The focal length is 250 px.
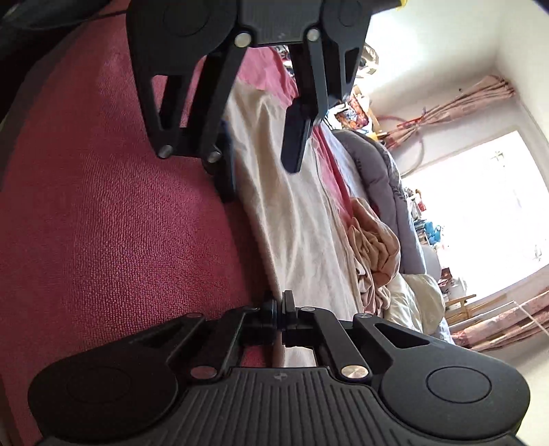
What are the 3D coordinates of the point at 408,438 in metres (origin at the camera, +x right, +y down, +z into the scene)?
(0.025, 0.039, 0.033)

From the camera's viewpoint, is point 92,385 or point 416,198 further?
point 416,198

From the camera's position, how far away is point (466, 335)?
1646 millimetres

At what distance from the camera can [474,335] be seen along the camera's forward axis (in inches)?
62.95

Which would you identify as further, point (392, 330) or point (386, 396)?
point (392, 330)

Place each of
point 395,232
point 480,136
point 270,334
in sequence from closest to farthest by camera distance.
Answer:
point 270,334 → point 395,232 → point 480,136

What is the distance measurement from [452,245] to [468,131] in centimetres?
136.4

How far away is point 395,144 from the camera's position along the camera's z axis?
8.696 ft

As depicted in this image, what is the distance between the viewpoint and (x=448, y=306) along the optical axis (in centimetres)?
198.0

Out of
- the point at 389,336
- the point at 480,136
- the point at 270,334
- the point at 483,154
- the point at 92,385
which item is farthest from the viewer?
the point at 483,154

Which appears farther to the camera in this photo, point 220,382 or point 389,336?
point 389,336

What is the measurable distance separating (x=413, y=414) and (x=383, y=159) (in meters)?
1.136

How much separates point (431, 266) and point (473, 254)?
1487 millimetres

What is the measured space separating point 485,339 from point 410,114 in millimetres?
2535

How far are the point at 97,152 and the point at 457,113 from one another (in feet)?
10.540

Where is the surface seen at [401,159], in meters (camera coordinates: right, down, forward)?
(1.391, -0.885, 2.612)

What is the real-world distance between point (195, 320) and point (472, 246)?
10.877 feet

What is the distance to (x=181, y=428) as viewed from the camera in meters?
0.036

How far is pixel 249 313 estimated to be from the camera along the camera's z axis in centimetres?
10.4

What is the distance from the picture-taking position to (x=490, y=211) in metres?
2.324

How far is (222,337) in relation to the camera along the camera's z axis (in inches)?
3.01

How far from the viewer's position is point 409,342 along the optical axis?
0.070 metres

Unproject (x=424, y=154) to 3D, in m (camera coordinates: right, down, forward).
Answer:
(1.617, -0.923, 2.456)
